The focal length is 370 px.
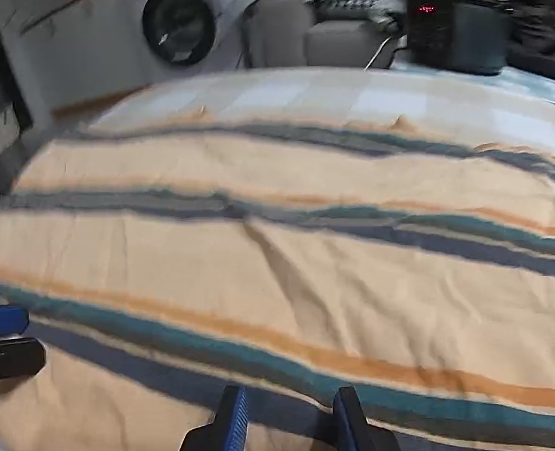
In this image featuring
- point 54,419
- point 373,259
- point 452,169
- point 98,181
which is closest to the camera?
point 54,419

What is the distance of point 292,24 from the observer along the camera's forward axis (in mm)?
1389

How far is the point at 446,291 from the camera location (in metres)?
0.17

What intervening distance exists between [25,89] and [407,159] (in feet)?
10.91

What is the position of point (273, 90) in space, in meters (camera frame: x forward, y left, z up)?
(0.452, 0.006, 0.175)

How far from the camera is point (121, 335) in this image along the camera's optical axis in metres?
0.18

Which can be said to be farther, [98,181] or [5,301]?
[98,181]

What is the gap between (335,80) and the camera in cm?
46.0

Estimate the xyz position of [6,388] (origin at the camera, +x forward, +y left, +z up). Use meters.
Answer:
(0.156, 0.161, -0.084)

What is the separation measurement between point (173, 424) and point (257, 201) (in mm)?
156

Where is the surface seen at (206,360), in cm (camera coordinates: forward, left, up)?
(15.8, 3.3, -6.1)

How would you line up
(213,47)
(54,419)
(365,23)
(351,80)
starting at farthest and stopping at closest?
(213,47), (365,23), (351,80), (54,419)

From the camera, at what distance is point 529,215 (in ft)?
0.66

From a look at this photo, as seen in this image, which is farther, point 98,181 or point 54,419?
point 98,181

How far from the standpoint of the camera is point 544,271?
16.9 cm

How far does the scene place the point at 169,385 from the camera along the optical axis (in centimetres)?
15.0

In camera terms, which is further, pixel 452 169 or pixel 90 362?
pixel 452 169

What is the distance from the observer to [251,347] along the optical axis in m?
0.16

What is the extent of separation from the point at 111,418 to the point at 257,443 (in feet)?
0.23

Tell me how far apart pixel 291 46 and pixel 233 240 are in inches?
57.45

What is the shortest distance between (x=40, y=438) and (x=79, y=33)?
9.006 feet

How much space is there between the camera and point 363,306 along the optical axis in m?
0.17
